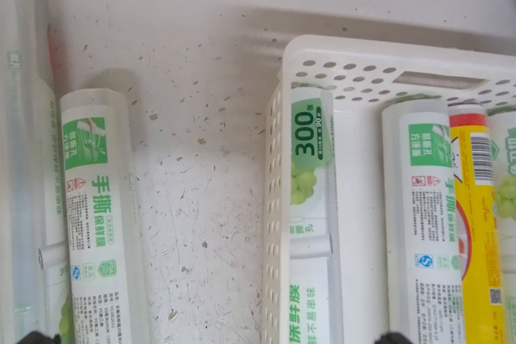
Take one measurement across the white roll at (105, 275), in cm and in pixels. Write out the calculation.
True size ≈ 4.6 cm
Edges: (72, 278), (143, 272)
Apparent size = sqrt((143 - 72)^2 + (278 - 272)^2) = 71 px
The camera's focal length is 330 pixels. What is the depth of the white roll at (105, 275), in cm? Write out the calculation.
Depth = focal length * true size / apparent size = 330 * 4.6 / 71 = 21.4 cm
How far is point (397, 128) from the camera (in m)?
0.263
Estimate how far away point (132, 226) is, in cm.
23.1
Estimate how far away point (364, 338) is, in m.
0.270
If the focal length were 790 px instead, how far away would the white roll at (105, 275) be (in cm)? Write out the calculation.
Depth = focal length * true size / apparent size = 790 * 4.6 / 71 = 51.2 cm
